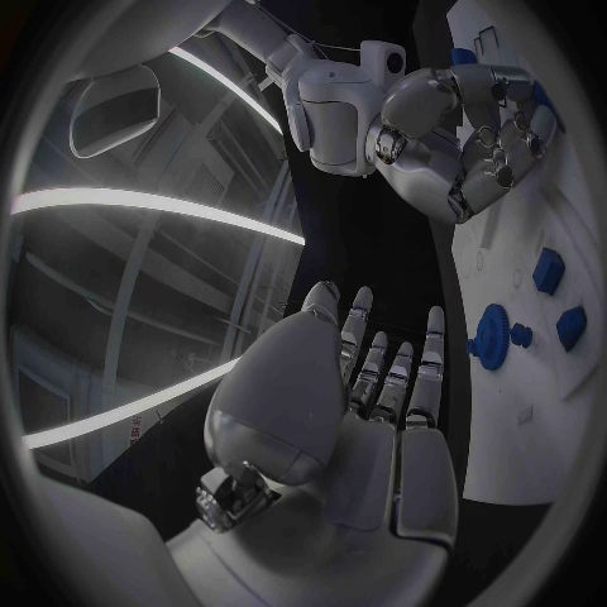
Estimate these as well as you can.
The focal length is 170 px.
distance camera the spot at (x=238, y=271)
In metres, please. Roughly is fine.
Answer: The camera is 2.31 m from the spot at (x=238, y=271).
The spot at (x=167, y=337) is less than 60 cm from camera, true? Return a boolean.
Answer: False
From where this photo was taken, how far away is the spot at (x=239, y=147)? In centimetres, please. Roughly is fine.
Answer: I'd estimate 205 cm.
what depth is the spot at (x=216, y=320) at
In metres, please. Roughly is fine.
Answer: 2.09 m, roughly.
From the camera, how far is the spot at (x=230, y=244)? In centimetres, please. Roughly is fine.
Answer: That's 216 cm.
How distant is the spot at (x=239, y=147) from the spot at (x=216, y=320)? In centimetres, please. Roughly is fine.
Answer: 208 cm or so.
